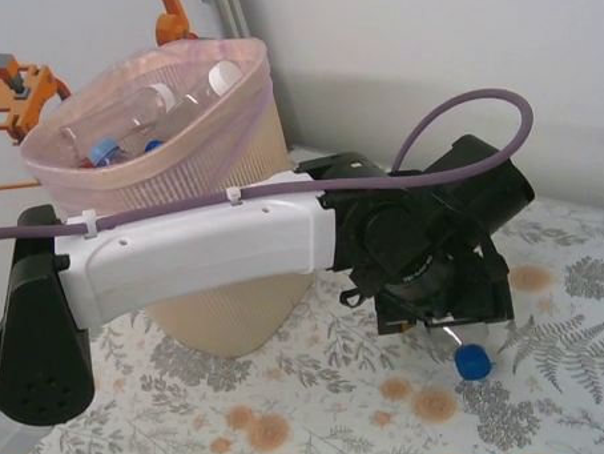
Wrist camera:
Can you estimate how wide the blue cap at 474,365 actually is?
about 0.033 m
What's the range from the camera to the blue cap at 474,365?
about 0.498 m
